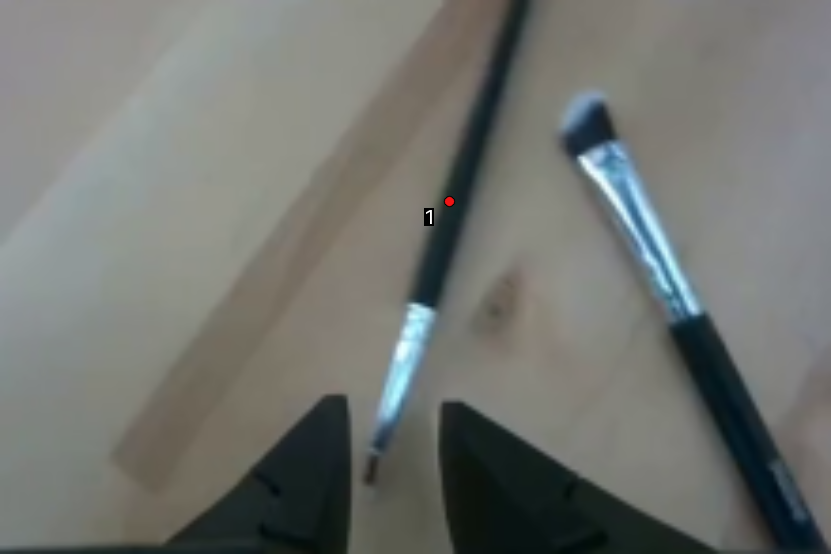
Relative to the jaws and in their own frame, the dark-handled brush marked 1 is 12mm right, 35mm up and 32mm forward.
